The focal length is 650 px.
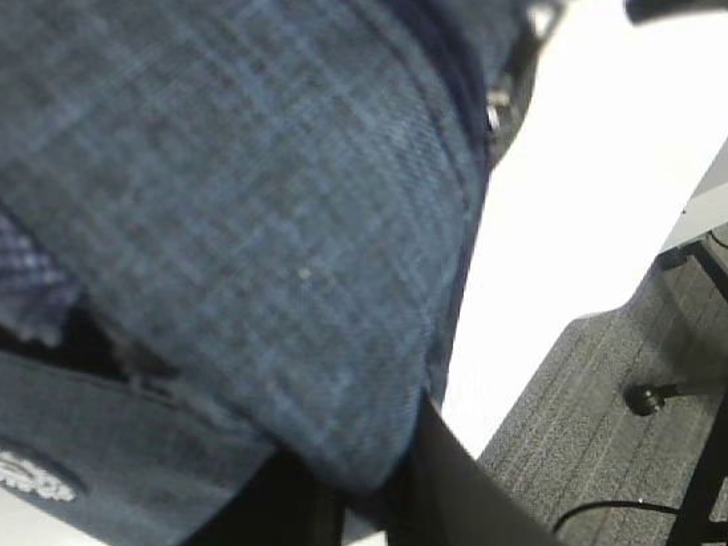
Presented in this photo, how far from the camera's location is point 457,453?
0.297 ft

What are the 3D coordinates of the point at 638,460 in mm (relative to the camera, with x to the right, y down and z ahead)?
(565, 385, 1383)

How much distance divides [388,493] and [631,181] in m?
0.424

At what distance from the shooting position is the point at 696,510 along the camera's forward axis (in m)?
0.421

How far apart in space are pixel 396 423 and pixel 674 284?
173.2 centimetres

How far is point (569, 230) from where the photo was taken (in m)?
0.413

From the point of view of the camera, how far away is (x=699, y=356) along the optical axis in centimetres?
158.0

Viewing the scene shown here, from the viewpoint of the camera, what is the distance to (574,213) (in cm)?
42.1

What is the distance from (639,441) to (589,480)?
0.172 metres

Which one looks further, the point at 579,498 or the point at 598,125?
the point at 579,498

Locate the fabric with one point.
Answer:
(237, 189)

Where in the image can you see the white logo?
(5, 466)

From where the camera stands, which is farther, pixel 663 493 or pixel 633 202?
pixel 663 493

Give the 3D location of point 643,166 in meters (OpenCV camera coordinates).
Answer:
(0.201, -0.077, 0.473)

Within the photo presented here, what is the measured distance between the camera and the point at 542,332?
37.1 cm

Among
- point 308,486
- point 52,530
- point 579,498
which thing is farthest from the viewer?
point 579,498

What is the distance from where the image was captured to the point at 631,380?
145.3cm

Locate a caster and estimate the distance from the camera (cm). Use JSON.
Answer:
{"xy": [643, 400], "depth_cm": 142.3}

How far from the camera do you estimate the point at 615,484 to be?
4.392 feet

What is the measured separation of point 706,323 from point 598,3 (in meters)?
1.332
